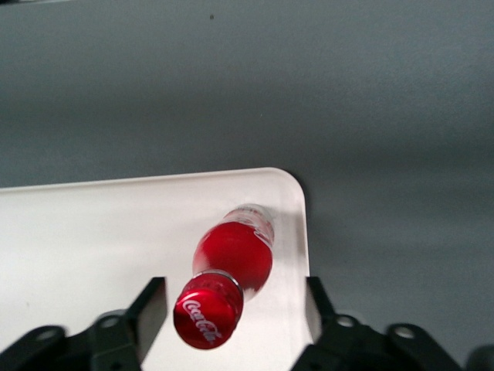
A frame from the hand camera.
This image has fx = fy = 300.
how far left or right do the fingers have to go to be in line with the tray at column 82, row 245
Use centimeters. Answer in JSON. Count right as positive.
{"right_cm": -16.5}
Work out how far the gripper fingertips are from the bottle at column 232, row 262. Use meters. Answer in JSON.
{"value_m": 0.017}
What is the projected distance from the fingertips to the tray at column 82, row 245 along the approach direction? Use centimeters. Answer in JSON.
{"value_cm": 14.9}
